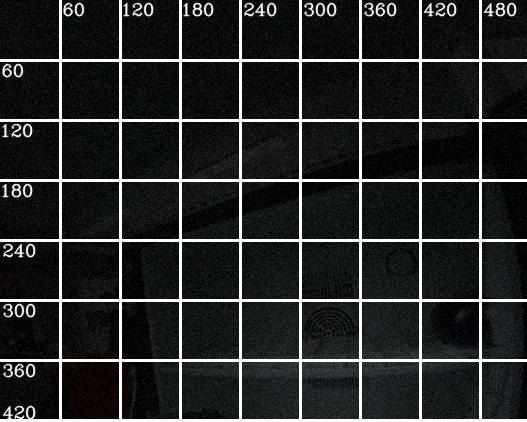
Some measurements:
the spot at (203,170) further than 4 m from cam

no

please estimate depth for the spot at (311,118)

about 2.97 m

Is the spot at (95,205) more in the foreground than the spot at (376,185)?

no

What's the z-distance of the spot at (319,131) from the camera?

about 3.23 m

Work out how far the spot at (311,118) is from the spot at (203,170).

about 1.30 m

